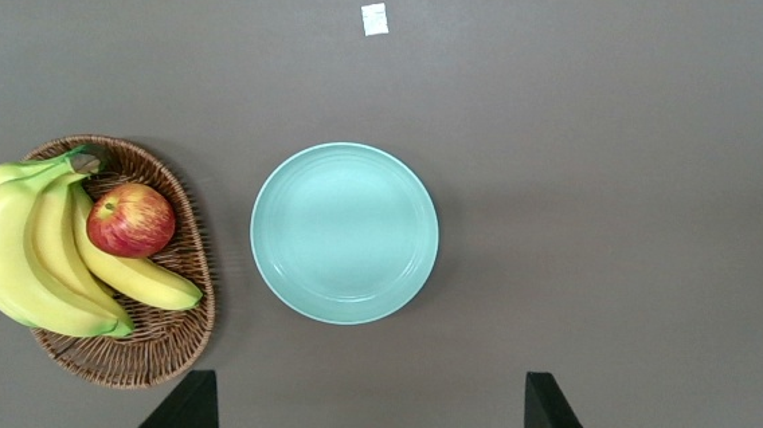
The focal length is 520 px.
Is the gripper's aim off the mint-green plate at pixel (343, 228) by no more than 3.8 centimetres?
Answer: No
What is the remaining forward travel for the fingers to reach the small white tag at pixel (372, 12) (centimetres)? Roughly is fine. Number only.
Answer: 39
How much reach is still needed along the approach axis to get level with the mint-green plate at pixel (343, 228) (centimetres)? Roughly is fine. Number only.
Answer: 40
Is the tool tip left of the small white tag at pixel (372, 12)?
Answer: No
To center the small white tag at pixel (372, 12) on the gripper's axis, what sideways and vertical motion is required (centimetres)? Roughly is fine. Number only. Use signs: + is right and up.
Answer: -2, 21
